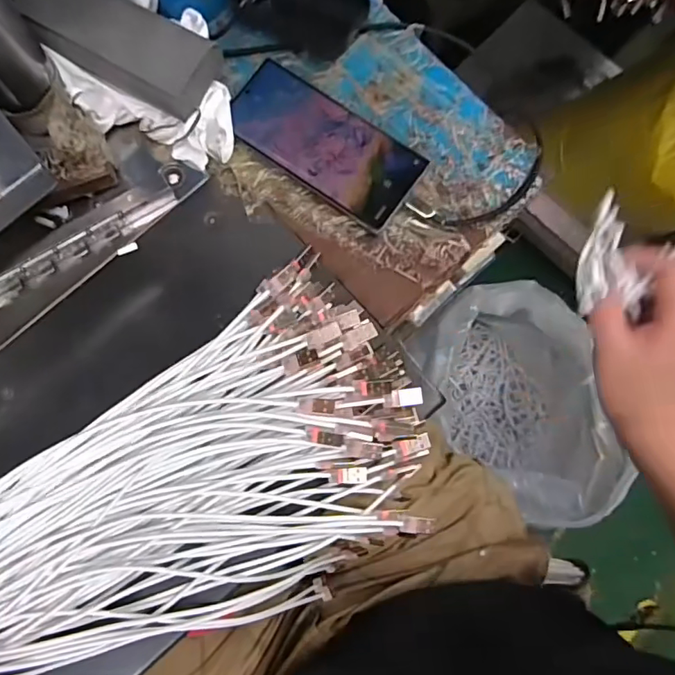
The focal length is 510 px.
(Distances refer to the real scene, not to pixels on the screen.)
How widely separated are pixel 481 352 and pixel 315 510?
0.770 m

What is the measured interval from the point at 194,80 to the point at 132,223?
0.380 feet

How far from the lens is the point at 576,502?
74.9 centimetres

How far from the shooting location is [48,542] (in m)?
0.336

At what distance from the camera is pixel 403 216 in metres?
0.416

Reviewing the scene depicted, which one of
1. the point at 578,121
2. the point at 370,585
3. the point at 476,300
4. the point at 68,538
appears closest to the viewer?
the point at 68,538

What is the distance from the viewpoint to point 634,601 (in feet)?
3.796

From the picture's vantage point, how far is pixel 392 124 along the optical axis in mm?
431

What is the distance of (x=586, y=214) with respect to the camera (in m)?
1.034

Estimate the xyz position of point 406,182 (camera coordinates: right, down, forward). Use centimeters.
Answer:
(5.2, -11.9, 41.0)

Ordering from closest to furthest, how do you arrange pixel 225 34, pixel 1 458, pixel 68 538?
pixel 68 538
pixel 1 458
pixel 225 34

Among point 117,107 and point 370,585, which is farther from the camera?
point 370,585

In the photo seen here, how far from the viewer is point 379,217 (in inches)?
15.85

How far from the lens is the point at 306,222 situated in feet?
1.349

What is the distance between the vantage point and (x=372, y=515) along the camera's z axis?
37.9 cm

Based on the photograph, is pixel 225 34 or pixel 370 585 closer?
pixel 225 34

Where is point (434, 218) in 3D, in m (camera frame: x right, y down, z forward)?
(0.074, -0.091, 0.411)

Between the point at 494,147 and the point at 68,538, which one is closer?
the point at 68,538

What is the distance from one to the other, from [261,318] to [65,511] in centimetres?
19.7

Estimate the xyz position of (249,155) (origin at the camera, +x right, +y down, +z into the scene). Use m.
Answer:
(-0.072, -0.146, 0.419)

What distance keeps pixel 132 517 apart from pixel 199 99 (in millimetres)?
314

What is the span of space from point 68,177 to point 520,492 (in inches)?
25.36

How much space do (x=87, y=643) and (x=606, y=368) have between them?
43.1 centimetres
